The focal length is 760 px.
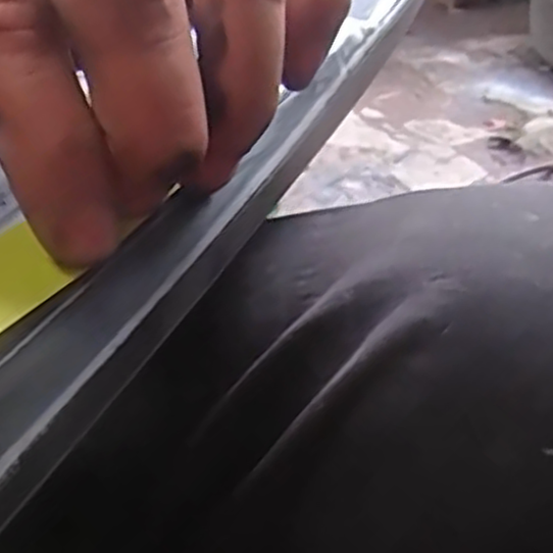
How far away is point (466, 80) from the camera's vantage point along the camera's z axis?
1.573 m

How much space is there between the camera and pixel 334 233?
0.691 ft

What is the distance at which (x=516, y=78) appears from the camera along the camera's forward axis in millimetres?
1517

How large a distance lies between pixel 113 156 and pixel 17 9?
0.029m

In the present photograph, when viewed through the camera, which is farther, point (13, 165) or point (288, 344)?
point (288, 344)

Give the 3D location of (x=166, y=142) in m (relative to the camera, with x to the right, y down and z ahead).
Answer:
(-0.020, -0.024, 0.143)

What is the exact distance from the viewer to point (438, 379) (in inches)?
6.40

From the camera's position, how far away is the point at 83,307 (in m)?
0.150

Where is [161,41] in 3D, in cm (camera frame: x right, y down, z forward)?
(-2.0, -4.1, 13.8)

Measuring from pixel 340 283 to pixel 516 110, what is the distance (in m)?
1.292

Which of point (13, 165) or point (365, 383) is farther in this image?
point (365, 383)

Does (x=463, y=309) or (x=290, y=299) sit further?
(x=290, y=299)

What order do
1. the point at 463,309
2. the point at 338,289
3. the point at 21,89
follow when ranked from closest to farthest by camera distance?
the point at 21,89 → the point at 463,309 → the point at 338,289

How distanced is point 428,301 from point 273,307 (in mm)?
45

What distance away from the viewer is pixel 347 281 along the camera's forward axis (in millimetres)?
187

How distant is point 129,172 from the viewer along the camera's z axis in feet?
0.484

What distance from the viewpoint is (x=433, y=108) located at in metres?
1.508

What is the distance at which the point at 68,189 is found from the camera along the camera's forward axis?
14.5cm

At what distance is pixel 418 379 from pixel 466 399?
11 mm

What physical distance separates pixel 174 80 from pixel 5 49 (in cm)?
2.9

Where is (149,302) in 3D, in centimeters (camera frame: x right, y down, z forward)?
(-2.6, 0.5, 15.9)

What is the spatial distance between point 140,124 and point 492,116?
4.409ft

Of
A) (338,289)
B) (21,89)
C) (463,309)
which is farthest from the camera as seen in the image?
(338,289)
